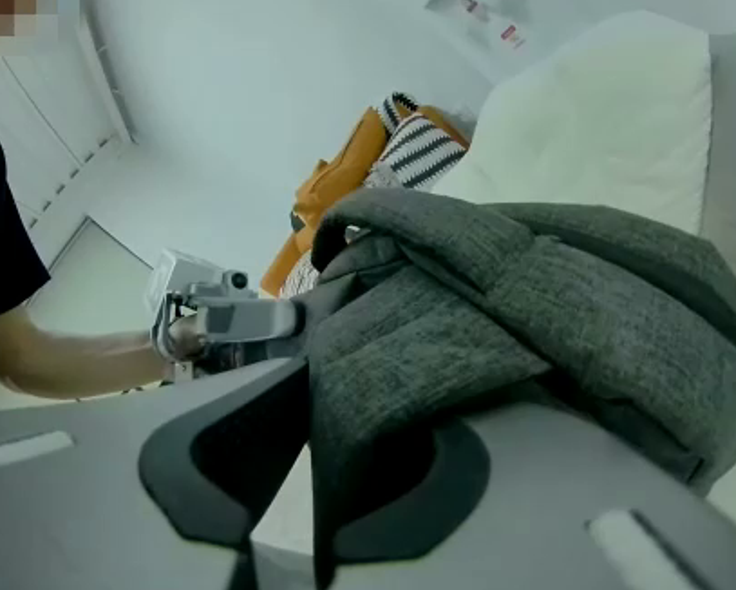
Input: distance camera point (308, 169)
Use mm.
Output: 1467
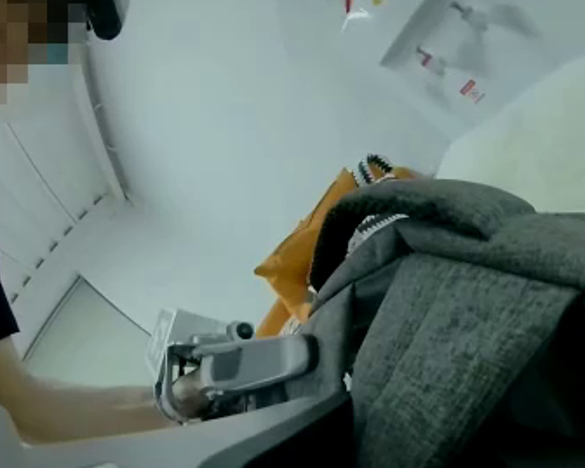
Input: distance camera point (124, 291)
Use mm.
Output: 2596
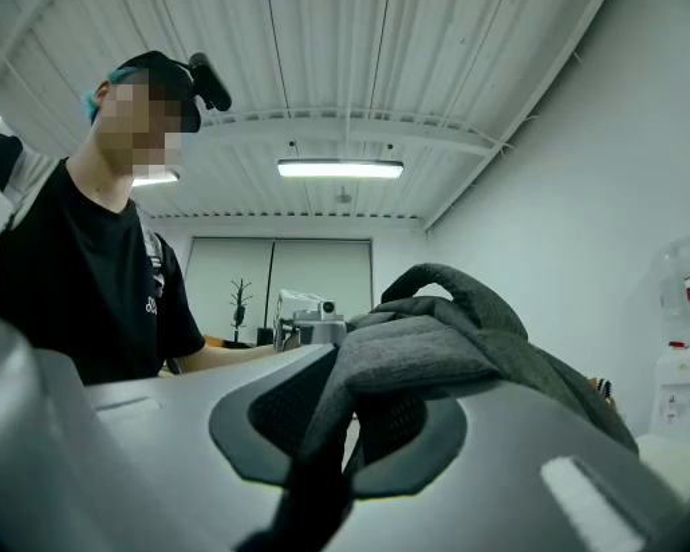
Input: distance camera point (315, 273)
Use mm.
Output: 3089
